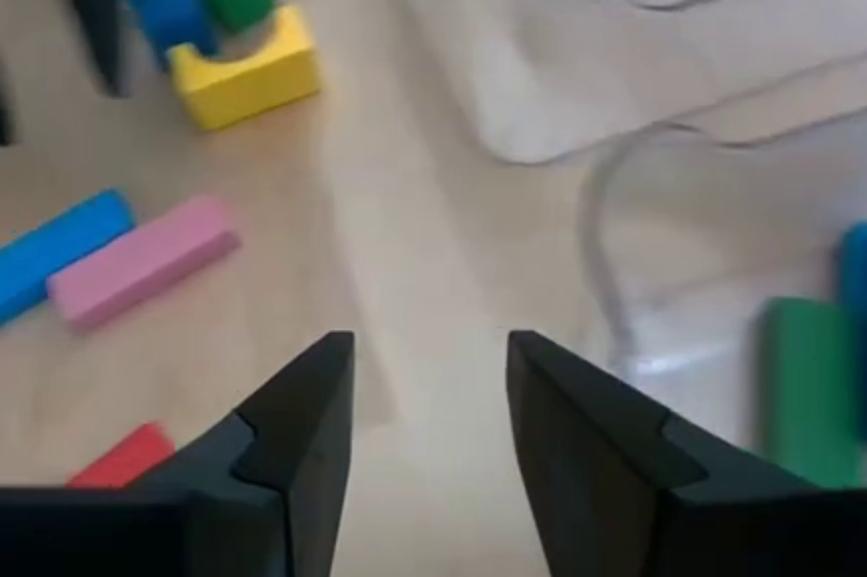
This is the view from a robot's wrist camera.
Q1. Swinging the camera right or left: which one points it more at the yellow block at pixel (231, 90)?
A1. left

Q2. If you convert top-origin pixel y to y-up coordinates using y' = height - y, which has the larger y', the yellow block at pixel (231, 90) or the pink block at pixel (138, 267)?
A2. the yellow block

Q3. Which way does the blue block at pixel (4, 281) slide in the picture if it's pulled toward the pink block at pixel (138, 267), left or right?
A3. right

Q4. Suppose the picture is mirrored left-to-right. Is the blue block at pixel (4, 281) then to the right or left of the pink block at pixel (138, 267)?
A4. right

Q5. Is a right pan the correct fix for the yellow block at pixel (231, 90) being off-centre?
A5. no

